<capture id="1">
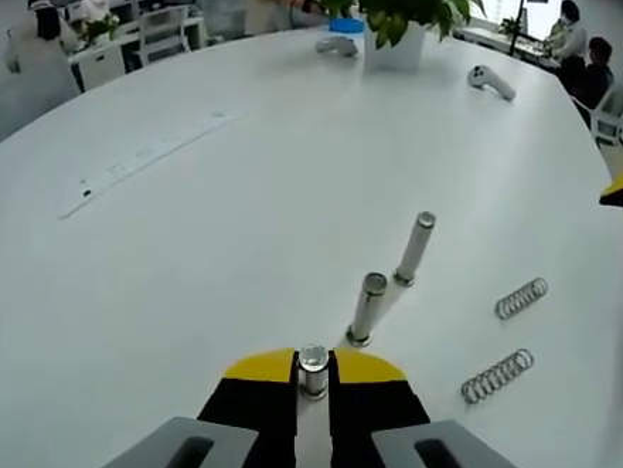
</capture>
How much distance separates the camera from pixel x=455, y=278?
20.4 centimetres
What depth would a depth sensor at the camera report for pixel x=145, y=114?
43.4 centimetres
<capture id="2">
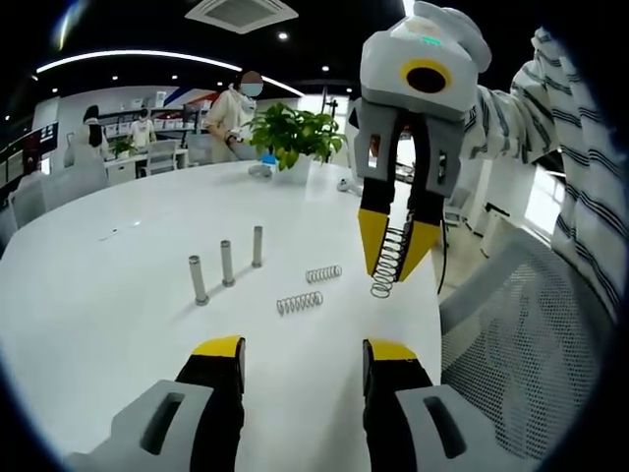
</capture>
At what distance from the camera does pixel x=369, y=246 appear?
13.9 centimetres
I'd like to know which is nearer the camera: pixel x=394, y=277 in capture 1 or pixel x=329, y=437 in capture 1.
pixel x=329, y=437 in capture 1
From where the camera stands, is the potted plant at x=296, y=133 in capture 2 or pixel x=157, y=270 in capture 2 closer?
pixel x=157, y=270 in capture 2
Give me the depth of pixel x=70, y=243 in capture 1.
22.4 centimetres
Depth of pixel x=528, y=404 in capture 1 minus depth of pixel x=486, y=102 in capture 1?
-36.2 centimetres
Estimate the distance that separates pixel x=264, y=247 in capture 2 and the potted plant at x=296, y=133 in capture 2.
52.3 centimetres
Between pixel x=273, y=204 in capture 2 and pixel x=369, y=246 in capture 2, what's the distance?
45.0 centimetres
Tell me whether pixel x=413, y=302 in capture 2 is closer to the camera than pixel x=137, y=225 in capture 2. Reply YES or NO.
YES
